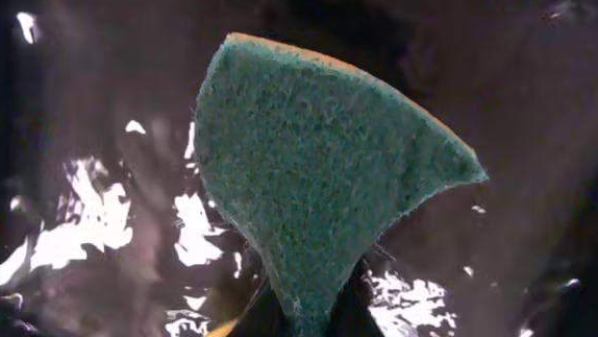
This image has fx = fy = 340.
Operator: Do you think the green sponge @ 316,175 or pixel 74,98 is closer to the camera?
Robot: The green sponge @ 316,175
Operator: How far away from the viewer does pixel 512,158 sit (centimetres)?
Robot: Roughly 10.1cm
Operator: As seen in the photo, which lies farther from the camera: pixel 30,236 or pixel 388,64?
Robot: Pixel 30,236
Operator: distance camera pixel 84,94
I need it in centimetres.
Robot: Roughly 10.2cm
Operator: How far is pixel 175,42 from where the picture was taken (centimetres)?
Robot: Roughly 9.6cm
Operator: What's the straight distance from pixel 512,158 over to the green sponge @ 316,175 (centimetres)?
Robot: Roughly 6.8cm
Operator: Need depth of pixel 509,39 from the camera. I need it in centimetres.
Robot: Roughly 9.1cm
